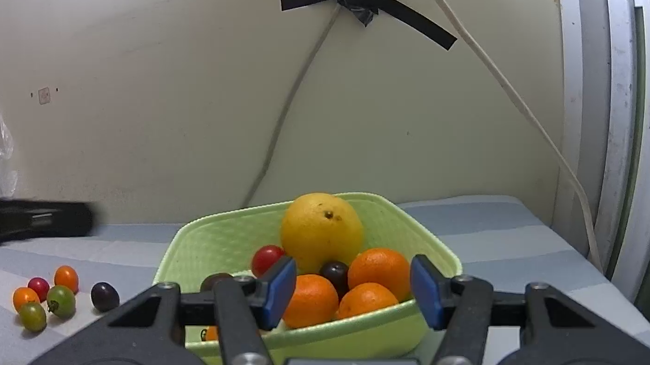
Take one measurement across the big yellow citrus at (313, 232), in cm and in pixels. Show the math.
Real span ≈ 6.4 cm
Edges: (281, 243), (359, 218)
Span in the image = √((359 − 281)² + (243 − 218)²) = 82 px
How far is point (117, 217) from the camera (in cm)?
44.6
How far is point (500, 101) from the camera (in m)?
0.389
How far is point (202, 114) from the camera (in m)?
0.399
